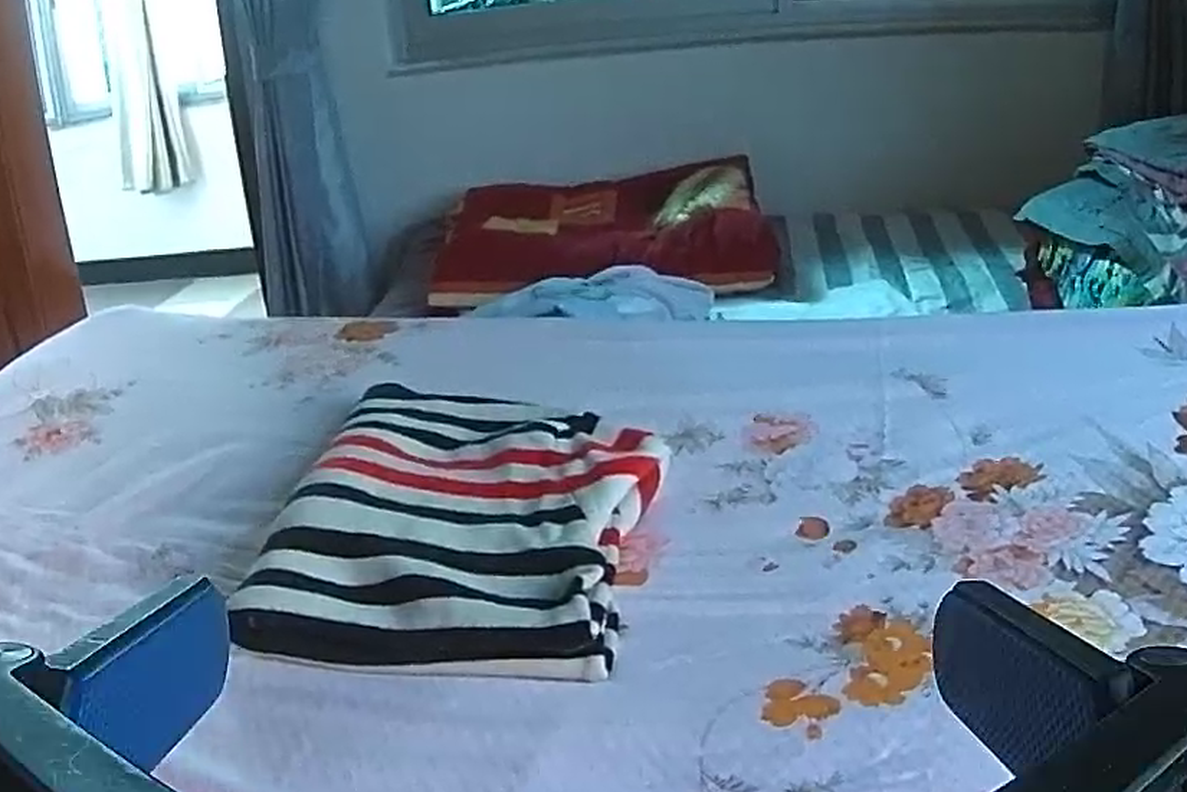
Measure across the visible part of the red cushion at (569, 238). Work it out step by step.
Actual size ≈ 59.2 cm
Edges: (441, 248), (766, 223)
Apparent size = √((766 - 441)² + (248 - 223)²) = 326 px
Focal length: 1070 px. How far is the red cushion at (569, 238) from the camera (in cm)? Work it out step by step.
Depth = focal length × actual size / apparent size = 1070 × 59.2 / 326 = 194.3 cm
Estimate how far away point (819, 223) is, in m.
2.142
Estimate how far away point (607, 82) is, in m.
2.243
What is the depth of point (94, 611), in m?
0.608
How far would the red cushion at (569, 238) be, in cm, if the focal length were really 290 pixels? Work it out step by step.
Depth = focal length × actual size / apparent size = 290 × 59.2 / 326 = 52.7 cm
